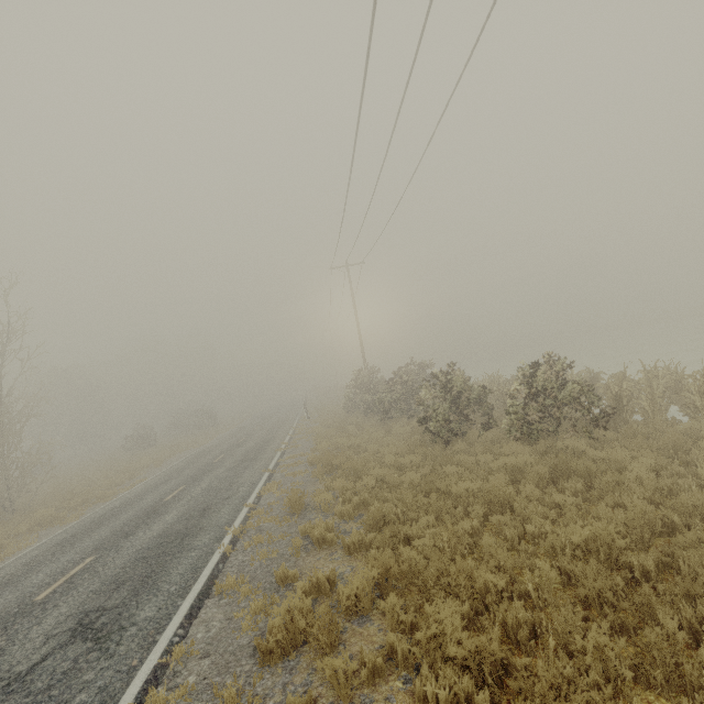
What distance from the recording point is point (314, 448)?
17.0m

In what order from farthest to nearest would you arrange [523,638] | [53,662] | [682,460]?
[682,460] → [53,662] → [523,638]

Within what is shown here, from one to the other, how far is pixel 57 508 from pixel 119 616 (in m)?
14.9

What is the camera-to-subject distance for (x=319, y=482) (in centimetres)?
1212

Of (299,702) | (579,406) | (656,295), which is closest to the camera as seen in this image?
(299,702)

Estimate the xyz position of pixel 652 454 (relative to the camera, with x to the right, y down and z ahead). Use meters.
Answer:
(6.68, 2.28, 7.82)

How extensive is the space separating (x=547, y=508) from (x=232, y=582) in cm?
617

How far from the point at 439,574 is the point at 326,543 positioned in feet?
10.1

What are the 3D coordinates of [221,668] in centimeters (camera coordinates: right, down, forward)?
(-177, 430, 478)

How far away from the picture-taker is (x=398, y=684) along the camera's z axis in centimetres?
400

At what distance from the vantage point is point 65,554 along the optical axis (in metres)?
9.72

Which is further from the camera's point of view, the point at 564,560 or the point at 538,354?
the point at 538,354

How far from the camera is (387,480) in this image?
9.96 metres

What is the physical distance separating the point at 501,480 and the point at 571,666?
4500mm

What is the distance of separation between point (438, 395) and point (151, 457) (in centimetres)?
2412

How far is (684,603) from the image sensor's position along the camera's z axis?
3980mm

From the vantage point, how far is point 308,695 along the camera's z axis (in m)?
3.81

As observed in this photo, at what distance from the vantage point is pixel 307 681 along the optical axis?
168 inches

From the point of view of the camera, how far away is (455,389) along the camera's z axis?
13.7m

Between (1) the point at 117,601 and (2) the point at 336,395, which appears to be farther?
(2) the point at 336,395

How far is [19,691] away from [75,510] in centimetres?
1350

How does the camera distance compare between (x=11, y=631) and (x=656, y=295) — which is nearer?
(x=11, y=631)

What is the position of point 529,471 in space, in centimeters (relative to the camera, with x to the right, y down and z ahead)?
(413, 277, 818)
